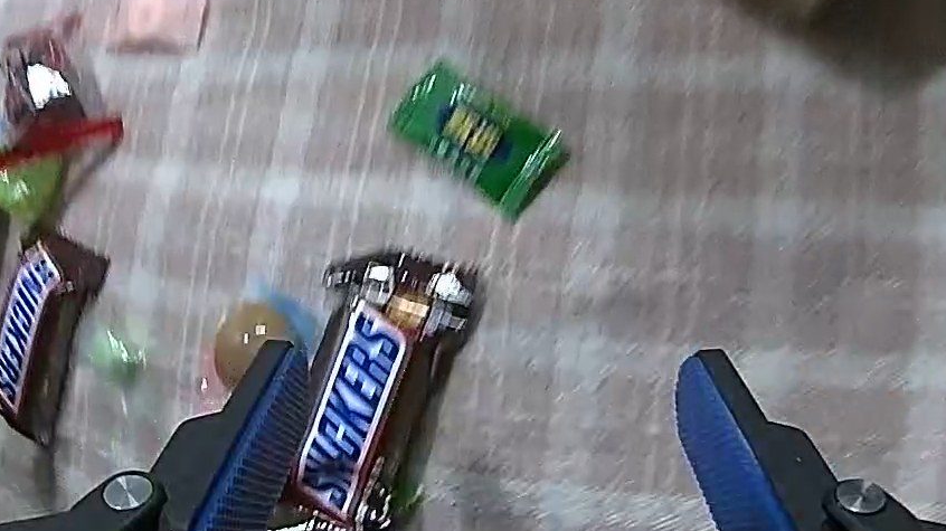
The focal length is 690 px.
Where would you grab the round candy at <236, 333>, its left or right side, to pull it in toward the middle of the image? Right.
If the hand sits mid-frame, which side of it, left or right, has less room to spare because of the round candy at <236, 333>? Left.
Scanning upward from the bottom edge of the image, which of the round candy at <236, 333> or the green packet at <447, 116> do you hit last? The green packet.
